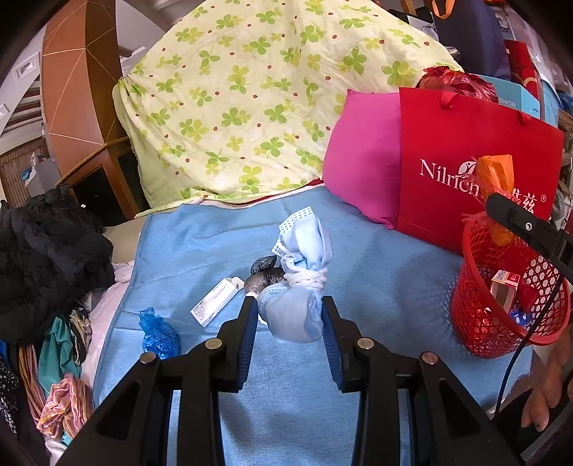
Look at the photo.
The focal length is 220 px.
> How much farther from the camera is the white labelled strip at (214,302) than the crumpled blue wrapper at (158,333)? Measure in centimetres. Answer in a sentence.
The extra depth of the white labelled strip at (214,302) over the crumpled blue wrapper at (158,333) is 10.4 cm.
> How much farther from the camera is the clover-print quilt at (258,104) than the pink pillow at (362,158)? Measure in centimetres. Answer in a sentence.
The extra depth of the clover-print quilt at (258,104) over the pink pillow at (362,158) is 35.2 cm.
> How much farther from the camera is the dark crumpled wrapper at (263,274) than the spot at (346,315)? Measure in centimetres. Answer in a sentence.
The extra depth of the dark crumpled wrapper at (263,274) over the spot at (346,315) is 5.2 cm.
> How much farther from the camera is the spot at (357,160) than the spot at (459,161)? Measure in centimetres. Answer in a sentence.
The extra depth of the spot at (357,160) over the spot at (459,161) is 24.3 cm.
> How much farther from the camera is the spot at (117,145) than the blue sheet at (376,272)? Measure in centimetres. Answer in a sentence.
The extra depth of the spot at (117,145) over the blue sheet at (376,272) is 32.8 cm.
